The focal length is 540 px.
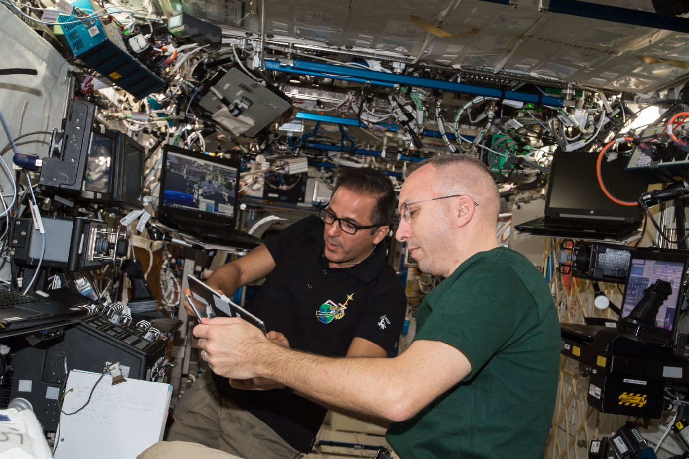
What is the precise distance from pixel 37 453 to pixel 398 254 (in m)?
9.17

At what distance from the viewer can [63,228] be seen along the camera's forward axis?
3118 millimetres

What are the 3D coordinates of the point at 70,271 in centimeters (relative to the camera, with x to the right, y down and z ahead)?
(-156, 24, 319)

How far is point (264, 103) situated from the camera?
13.4 feet

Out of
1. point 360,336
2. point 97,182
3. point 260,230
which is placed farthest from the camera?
point 260,230

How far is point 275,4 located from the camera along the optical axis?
10.7 feet

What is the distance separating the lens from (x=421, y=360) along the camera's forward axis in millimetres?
1447

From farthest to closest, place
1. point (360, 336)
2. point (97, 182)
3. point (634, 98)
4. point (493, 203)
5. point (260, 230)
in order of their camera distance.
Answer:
point (260, 230), point (634, 98), point (97, 182), point (360, 336), point (493, 203)

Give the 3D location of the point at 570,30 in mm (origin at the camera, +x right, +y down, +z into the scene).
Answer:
(1298, -1143, 3010)

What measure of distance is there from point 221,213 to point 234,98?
95 centimetres

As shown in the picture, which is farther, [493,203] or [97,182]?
[97,182]

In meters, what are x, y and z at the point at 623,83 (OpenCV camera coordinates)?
(2.00, -1.05, 3.75)

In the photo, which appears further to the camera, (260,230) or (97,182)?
(260,230)

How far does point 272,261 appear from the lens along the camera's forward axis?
3387mm

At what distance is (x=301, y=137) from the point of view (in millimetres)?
5946

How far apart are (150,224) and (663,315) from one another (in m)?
3.92

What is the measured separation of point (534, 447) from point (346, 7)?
2.53 meters

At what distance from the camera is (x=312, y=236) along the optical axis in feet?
10.9

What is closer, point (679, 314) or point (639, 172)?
point (679, 314)

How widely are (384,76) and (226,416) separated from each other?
250cm

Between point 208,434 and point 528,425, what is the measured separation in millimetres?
1973

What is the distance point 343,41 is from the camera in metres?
3.67

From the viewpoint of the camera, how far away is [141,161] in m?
4.10
